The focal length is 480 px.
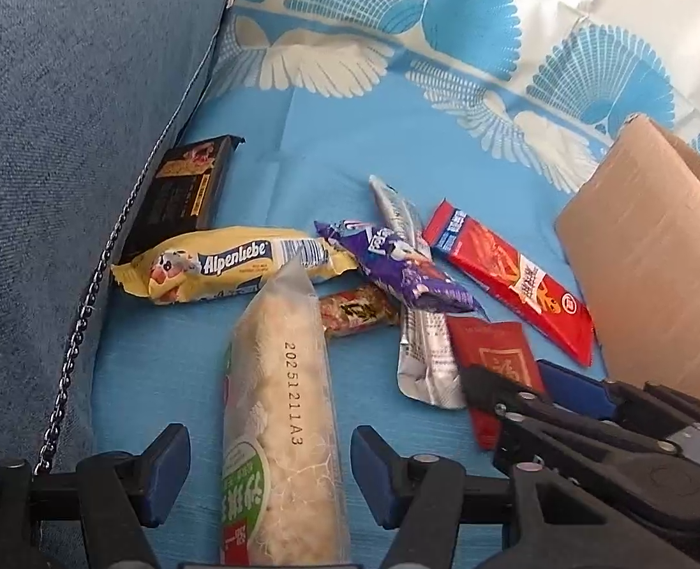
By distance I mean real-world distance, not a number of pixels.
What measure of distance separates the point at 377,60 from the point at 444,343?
0.357 m

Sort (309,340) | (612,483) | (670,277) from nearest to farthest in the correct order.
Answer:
1. (612,483)
2. (309,340)
3. (670,277)

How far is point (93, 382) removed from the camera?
175mm

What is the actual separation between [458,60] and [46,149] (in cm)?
49.1

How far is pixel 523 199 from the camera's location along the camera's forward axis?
39.4 centimetres

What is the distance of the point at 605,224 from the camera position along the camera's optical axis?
32.2 centimetres

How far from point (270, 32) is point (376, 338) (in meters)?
0.375

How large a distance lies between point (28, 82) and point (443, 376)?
0.672 feet

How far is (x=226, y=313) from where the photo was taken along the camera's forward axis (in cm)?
21.8

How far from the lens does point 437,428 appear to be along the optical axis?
21.4 centimetres

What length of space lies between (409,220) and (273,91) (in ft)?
0.570

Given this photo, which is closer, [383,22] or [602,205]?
[602,205]

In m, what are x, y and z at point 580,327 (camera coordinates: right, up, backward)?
(0.164, -0.027, -0.305)

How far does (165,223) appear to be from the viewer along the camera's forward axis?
23.4 cm

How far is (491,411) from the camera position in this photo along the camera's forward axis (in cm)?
19.6

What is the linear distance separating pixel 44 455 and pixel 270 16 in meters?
0.468

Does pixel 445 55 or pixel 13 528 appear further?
pixel 445 55

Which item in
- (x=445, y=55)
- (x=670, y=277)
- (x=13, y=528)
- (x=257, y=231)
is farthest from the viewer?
(x=445, y=55)

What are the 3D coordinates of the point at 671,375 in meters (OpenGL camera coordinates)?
(0.196, -0.048, -0.233)

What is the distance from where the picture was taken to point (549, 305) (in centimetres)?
30.3

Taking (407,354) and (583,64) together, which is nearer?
(407,354)

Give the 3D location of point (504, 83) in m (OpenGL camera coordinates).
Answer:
(0.190, 0.237, -0.509)

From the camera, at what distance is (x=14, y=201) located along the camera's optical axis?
88 millimetres
